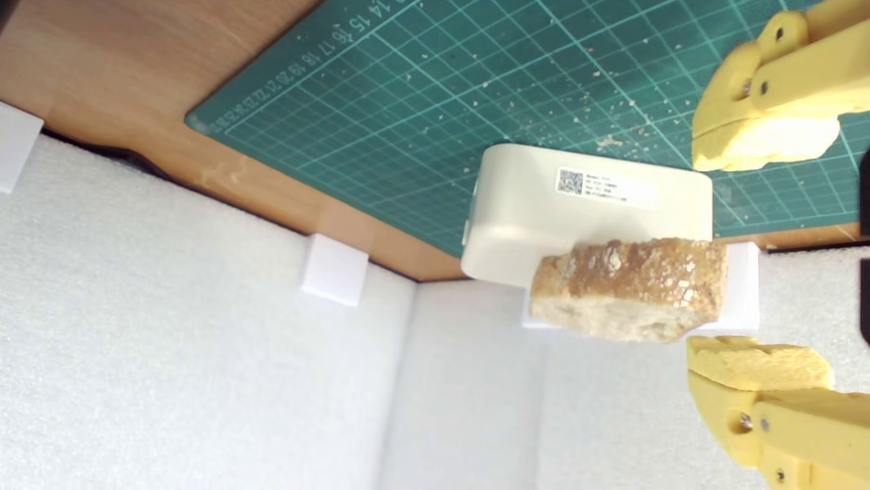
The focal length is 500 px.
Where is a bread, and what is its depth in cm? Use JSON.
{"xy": [623, 291], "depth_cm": 24.8}
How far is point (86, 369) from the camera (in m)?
0.433
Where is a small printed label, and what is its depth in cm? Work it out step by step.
Location: (602, 188)
Opposite edges: (557, 180), (657, 196)
Size in the image = √((657 - 557)² + (196 - 180)²) = 101 px
Physical size ≈ 6.0 cm
Depth = focal length × physical size / size in the image = 500 × 6.0 / 101 = 29.7 cm
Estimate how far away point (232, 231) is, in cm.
52.8
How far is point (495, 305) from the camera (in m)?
0.588
